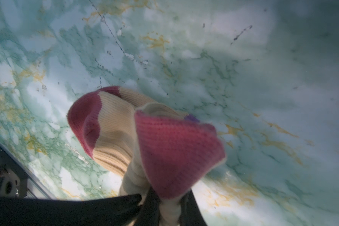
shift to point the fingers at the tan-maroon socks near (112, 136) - left by 51 millimeters, up by 10 millimeters
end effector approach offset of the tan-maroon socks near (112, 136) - 38 millimeters
